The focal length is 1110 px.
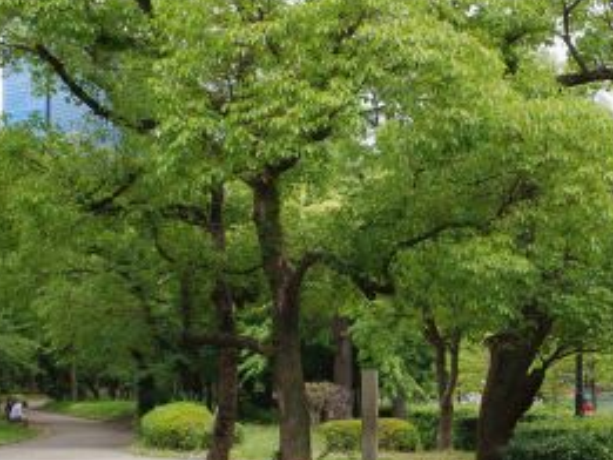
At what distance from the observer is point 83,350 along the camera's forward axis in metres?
20.5

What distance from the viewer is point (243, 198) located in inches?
634

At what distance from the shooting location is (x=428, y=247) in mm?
12053

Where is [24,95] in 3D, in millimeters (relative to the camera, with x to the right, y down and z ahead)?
(-3967, -1887, 15942)

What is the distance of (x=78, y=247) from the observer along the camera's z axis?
46.8 feet

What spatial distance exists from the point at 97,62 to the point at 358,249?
3.86m

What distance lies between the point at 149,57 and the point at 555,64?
7535 millimetres

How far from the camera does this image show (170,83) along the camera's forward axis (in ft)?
35.7

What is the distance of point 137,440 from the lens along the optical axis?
32.2 meters

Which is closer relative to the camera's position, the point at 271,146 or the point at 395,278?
the point at 271,146

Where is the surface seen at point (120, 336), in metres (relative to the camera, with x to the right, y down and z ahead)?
(-3.02, 1.75, 18.06)

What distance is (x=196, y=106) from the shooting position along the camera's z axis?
421 inches

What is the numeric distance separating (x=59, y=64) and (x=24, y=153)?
112cm

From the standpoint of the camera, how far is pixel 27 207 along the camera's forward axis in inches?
510

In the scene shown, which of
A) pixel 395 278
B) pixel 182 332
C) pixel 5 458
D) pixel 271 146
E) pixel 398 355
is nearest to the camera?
pixel 271 146

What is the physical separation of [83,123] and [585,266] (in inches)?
258

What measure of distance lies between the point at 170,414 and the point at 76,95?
56.8 feet

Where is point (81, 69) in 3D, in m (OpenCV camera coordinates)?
(-2.70, -1.91, 13.55)

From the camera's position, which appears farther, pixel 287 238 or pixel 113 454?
pixel 113 454

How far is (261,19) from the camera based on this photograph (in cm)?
1080

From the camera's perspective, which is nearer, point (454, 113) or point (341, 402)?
point (454, 113)

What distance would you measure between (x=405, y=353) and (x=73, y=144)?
21.6 meters

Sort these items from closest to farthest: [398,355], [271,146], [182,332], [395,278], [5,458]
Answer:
[271,146] → [395,278] → [182,332] → [5,458] → [398,355]
